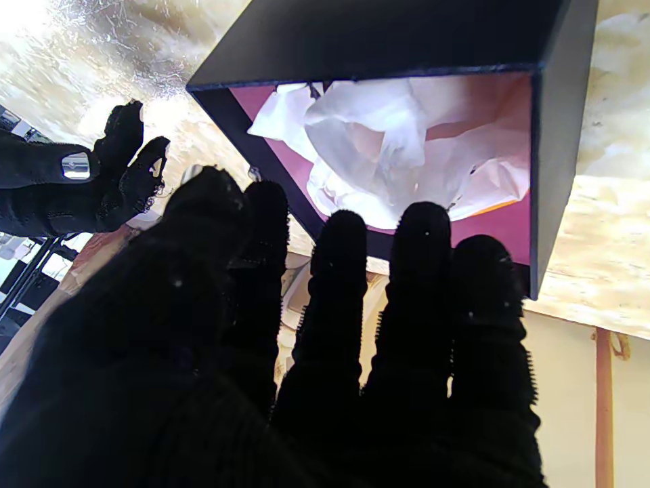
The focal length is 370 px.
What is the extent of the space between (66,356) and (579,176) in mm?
235

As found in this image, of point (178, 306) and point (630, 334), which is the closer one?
point (178, 306)

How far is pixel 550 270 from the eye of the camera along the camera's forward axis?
298mm

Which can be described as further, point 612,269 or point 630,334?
point 630,334

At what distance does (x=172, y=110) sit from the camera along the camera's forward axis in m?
0.338

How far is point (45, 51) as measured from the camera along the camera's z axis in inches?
13.68

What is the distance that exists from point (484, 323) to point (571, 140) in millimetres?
92

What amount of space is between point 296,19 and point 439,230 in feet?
0.305

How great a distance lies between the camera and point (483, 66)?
0.285 feet

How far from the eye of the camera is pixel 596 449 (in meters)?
0.326

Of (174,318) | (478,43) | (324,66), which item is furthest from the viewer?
(324,66)

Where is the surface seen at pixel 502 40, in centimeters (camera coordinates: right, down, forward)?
(4.1, -4.7, 8.9)

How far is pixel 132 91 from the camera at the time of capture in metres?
0.342

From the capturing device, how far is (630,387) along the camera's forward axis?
1.111 ft

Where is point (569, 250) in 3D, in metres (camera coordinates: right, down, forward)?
(0.167, 0.005, 0.266)

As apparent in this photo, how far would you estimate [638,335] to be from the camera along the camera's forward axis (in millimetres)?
324

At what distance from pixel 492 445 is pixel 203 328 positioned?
75 millimetres
